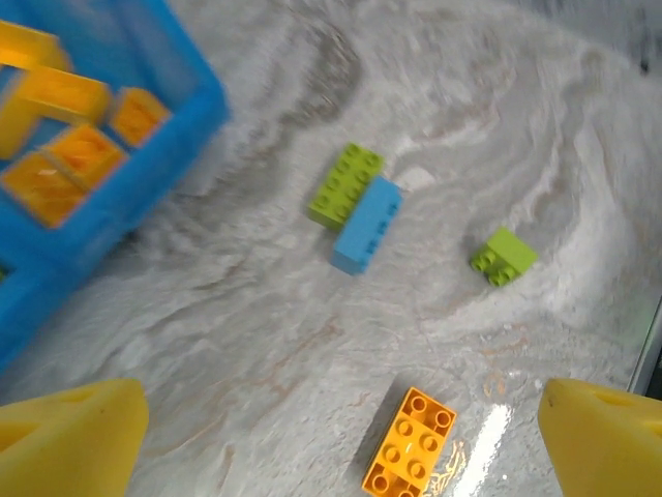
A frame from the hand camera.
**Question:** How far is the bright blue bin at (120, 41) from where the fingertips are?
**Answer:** Distance from the claw tips to the bright blue bin at (120, 41) is estimated at 29.2 cm.

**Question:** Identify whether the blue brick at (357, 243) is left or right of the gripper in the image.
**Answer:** From the hand's current position, the blue brick at (357, 243) is to the right.

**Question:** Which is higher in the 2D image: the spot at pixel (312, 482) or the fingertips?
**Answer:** In the 2D image, the fingertips appear higher than the spot at pixel (312, 482).

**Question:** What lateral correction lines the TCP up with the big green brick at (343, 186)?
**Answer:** With respect to the gripper tips, the lateral displacement of the big green brick at (343, 186) is 0.2 cm right.

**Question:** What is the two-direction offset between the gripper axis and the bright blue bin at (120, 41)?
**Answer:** The sideways and vertical offset from the gripper's axis to the bright blue bin at (120, 41) is 15.1 cm left and 8.1 cm up.

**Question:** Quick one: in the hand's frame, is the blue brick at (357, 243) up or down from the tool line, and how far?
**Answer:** The up/down offset of the blue brick at (357, 243) from the tool axis, in the gripper's own frame, is 3.9 cm down.

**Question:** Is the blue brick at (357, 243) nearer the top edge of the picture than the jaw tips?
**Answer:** Yes.

